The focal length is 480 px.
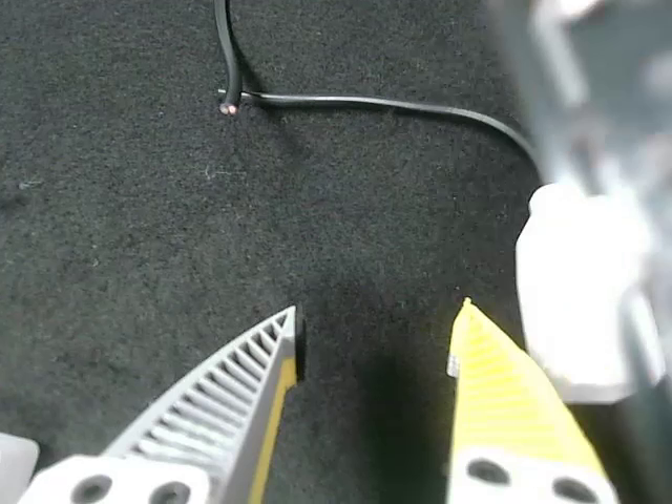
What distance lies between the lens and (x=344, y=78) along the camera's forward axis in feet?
0.604

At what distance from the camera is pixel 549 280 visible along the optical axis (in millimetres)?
120

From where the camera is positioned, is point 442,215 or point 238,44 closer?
point 442,215

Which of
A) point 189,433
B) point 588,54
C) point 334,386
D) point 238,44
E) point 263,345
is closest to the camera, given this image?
point 189,433

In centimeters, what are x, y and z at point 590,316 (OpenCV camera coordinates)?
(6.3, 1.7, 11.3)

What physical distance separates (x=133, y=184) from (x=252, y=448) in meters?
0.126

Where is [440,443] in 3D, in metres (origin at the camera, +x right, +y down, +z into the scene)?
(0.033, 0.056, 0.137)

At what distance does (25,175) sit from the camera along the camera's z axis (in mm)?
190

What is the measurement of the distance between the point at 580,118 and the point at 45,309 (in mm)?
198

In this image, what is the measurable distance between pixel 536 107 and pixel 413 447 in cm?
12.1

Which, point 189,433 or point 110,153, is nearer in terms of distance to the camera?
point 189,433

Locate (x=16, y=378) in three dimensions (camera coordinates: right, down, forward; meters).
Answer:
(-0.104, 0.045, 0.162)

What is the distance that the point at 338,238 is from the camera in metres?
0.162

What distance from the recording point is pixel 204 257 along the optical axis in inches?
6.57

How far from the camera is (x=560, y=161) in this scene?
0.161m

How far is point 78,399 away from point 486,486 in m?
0.136

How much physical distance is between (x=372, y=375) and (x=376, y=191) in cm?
6.2

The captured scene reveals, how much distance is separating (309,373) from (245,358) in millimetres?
47

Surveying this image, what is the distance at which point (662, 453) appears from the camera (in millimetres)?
123

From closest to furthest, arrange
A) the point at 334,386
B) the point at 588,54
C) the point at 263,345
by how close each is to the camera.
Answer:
the point at 263,345
the point at 334,386
the point at 588,54

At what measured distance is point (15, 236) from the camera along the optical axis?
0.181 metres

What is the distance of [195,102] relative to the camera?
19.0 centimetres

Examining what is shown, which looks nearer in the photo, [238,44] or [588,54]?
[588,54]
